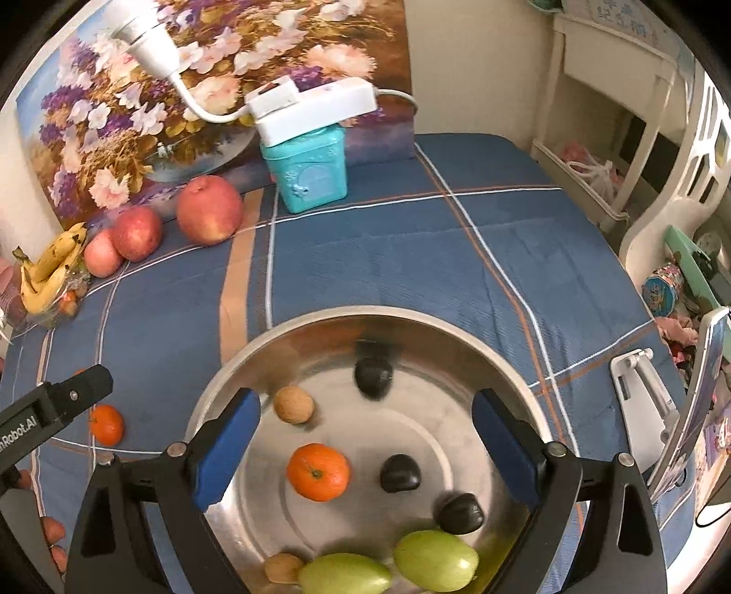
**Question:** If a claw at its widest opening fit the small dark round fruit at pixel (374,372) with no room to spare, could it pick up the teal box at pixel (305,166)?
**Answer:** no

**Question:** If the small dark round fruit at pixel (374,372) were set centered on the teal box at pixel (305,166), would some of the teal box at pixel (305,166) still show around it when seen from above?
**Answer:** yes

